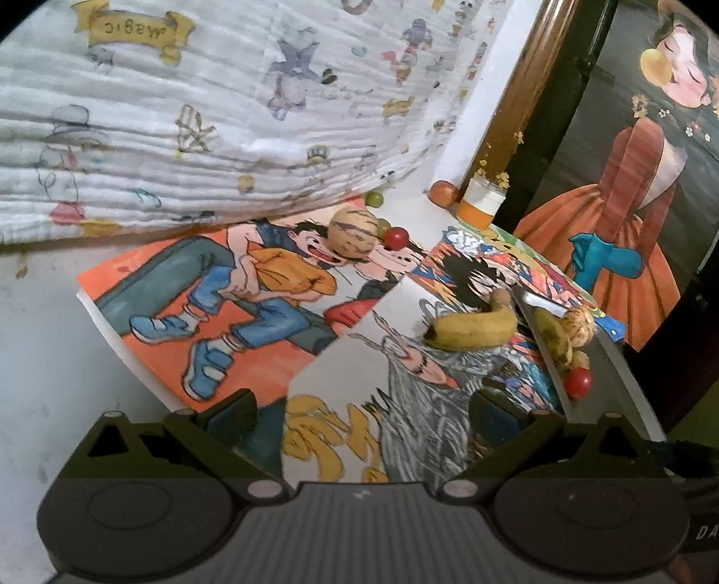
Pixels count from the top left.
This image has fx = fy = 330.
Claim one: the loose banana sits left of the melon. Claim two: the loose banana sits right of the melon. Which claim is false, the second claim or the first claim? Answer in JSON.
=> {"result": "the first claim"}
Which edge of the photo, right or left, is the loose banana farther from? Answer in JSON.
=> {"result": "left"}
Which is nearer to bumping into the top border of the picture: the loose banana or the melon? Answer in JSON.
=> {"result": "the melon"}
